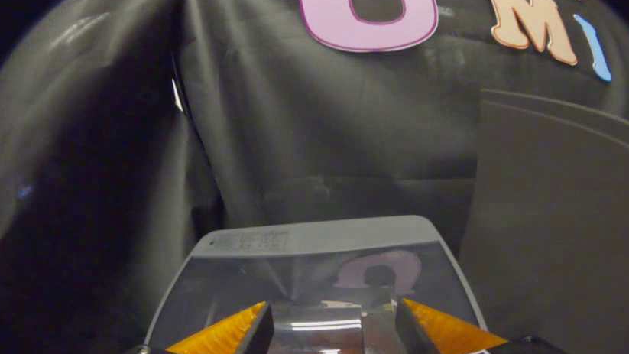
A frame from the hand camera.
- the point at column 426, row 150 distance to camera: 31.2 centimeters
- the point at column 505, row 143 z-depth: 28.0 centimeters
- range the point at column 379, row 47 to the point at column 290, row 134: 17.5 centimeters
- the point at column 290, row 134 distance to camera: 32.4 centimeters
- the point at column 379, row 47 camera depth: 26.9 centimeters
- spatial distance the point at column 505, row 143 to the point at column 303, row 120: 28.6 centimeters
- depth reading for the point at column 362, row 102: 30.0 centimeters
